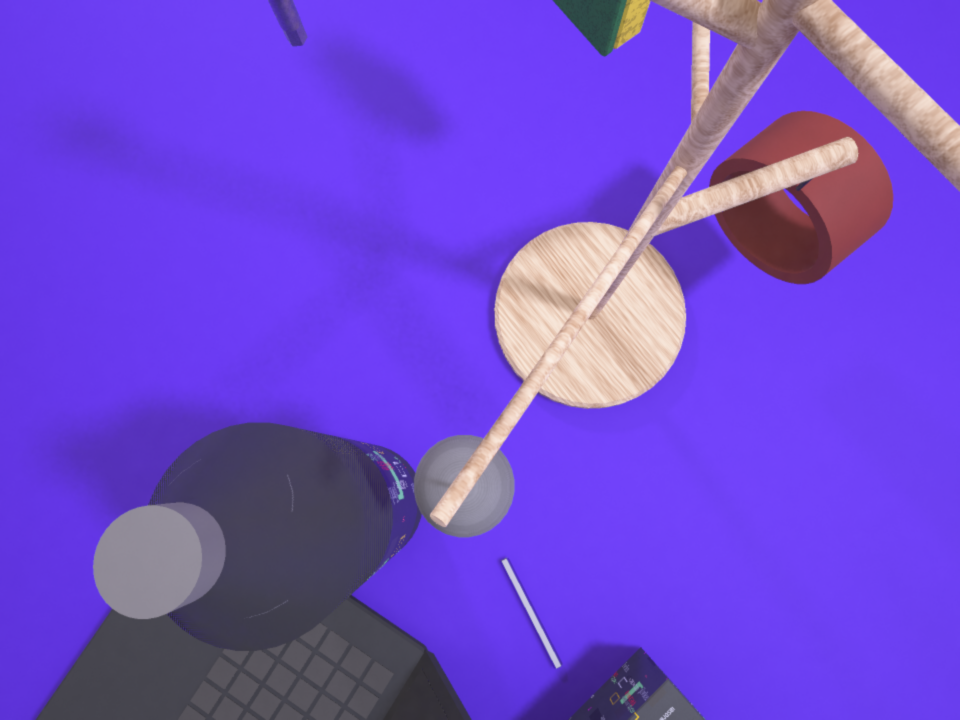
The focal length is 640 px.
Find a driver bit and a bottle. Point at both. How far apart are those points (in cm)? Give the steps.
Driver bit: pixel (531, 613), depth ~ 46.0 cm
Bottle: pixel (258, 534), depth ~ 20.6 cm
Gap in the image plane ~ 16.7 cm
Depth gap = 46.0 - 20.6 = 25.4 cm
Straight-line distance = sqrt(gap in the image plane**2 + depth gap**2) = sqrt(16.7**2 + 25.4**2) = 30.4 cm
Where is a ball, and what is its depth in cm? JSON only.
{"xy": [481, 498], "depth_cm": 23.3}
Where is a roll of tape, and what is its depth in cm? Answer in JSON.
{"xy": [826, 199], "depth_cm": 34.8}
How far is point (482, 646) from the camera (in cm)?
46.2
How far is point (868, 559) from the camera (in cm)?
46.9
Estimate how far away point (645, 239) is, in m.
0.318
